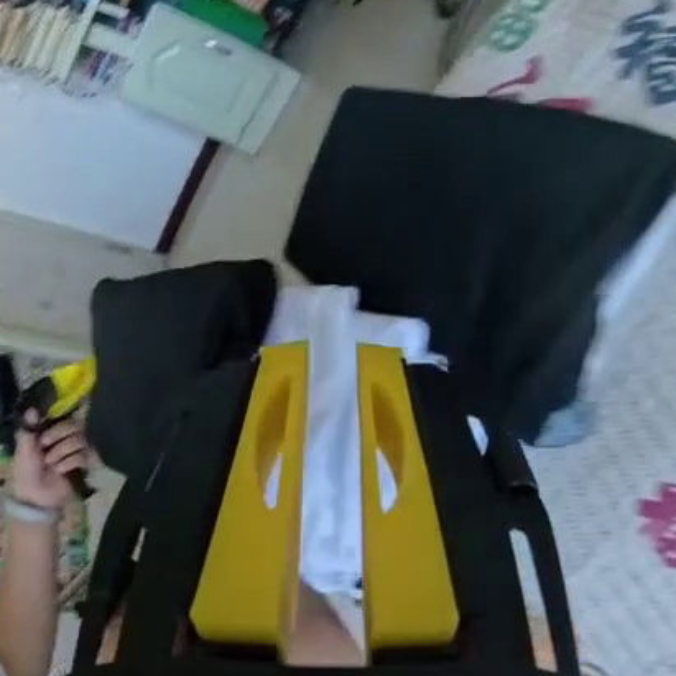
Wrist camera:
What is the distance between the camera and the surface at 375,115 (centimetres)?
32.8 cm
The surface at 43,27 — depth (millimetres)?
1233 mm
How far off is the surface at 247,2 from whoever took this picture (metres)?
1.600 m
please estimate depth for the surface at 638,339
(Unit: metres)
0.218 m
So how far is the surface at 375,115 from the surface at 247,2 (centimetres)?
179.9 cm
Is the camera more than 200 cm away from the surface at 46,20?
No
